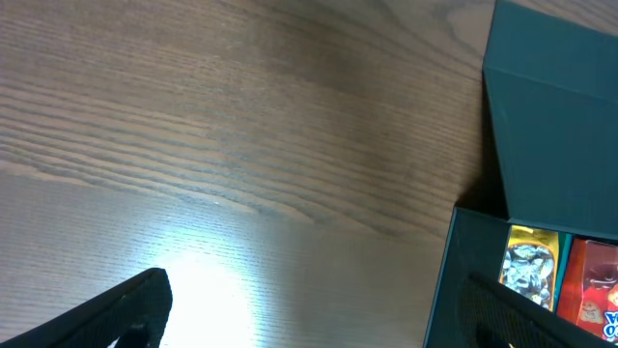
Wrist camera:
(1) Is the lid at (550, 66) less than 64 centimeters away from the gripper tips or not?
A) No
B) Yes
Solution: B
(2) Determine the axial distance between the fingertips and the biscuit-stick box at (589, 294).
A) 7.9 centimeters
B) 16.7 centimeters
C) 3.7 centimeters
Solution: B
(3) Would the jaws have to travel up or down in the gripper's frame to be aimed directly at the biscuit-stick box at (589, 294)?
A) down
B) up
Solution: A
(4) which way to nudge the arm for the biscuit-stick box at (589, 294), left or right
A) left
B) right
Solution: B
